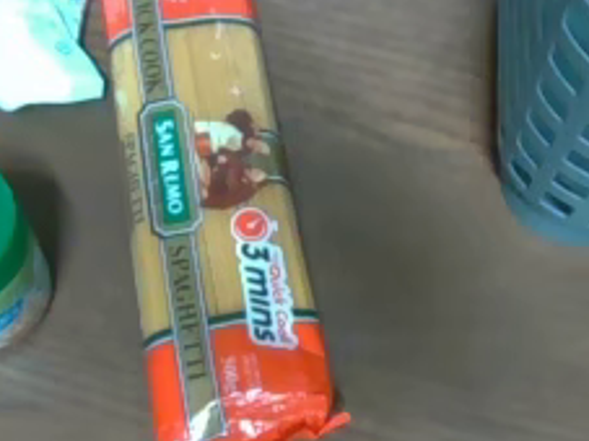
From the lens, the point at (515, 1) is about 0.44 meters away.
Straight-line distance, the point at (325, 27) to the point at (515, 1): 0.13 meters.
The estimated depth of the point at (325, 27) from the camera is 0.52 meters.
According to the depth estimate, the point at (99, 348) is 0.42 meters from the camera.
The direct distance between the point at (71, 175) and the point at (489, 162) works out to 0.23 meters.
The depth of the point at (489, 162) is 0.49 meters.
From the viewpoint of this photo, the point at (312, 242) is 0.46 meters away.
